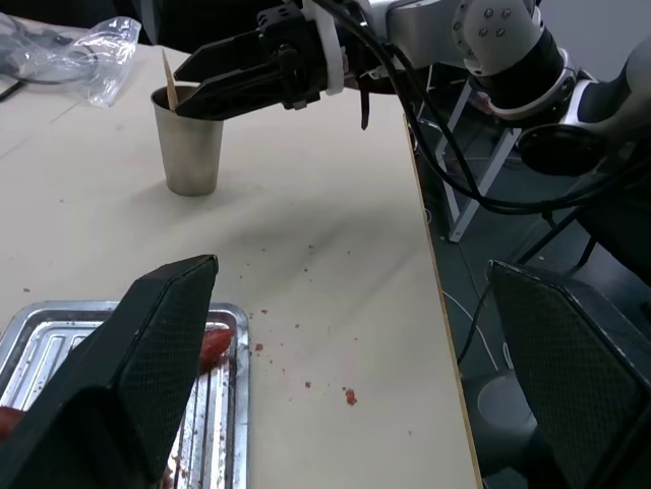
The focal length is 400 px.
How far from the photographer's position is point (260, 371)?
0.793ft

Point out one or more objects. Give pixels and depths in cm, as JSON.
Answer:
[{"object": "small round cup", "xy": [190, 152], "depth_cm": 33.2}]

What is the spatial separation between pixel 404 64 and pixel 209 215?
200mm

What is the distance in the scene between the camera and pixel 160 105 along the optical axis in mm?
320

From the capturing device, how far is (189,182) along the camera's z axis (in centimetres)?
35.6

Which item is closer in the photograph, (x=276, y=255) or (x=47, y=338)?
(x=47, y=338)

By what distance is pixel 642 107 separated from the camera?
0.879 ft

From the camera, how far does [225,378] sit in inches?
9.02

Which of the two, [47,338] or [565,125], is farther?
[565,125]

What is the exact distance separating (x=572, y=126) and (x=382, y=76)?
145mm

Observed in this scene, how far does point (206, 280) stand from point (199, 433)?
0.147 m

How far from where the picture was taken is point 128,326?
0.210 ft

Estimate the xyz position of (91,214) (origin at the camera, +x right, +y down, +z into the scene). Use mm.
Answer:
(-191, -26, 325)

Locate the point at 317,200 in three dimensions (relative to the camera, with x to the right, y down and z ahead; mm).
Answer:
(-6, -45, 395)

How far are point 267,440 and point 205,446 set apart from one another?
0.031 meters

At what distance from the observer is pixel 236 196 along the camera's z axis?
37.9 cm

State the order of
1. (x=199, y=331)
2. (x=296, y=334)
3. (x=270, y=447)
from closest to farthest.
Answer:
(x=199, y=331) → (x=270, y=447) → (x=296, y=334)

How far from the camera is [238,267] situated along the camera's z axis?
1.010ft
